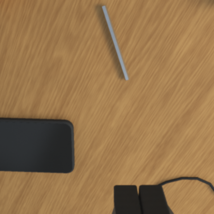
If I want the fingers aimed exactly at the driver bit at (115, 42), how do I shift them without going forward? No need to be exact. 0 cm to the left, then 3 cm up
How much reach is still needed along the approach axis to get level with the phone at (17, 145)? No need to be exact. 17 cm
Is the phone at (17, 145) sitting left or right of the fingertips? left
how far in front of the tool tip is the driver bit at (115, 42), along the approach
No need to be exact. 17 cm
